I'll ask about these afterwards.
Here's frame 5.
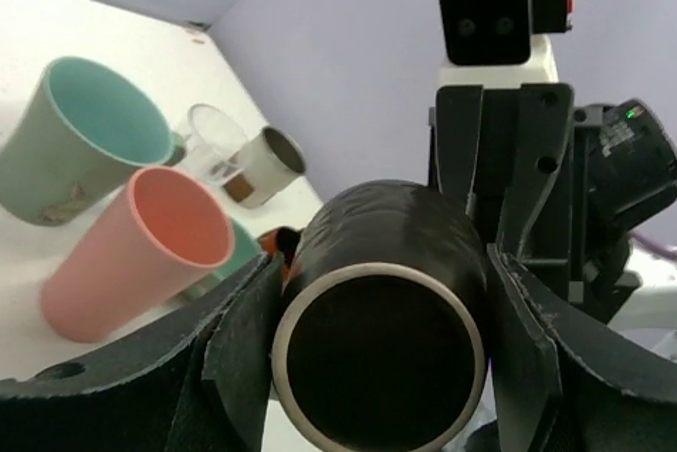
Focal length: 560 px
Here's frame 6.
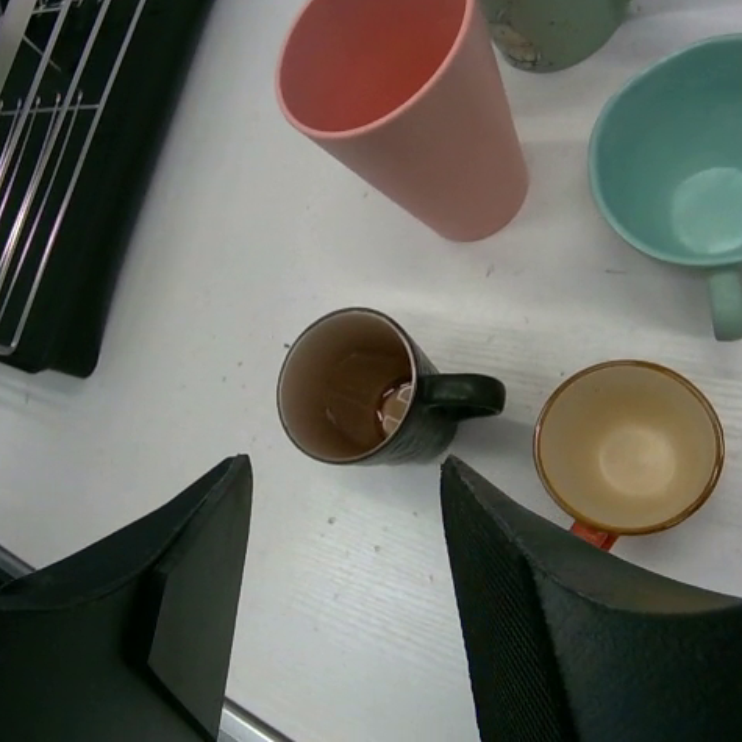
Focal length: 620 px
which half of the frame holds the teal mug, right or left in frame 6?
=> Right
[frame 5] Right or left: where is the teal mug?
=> Left
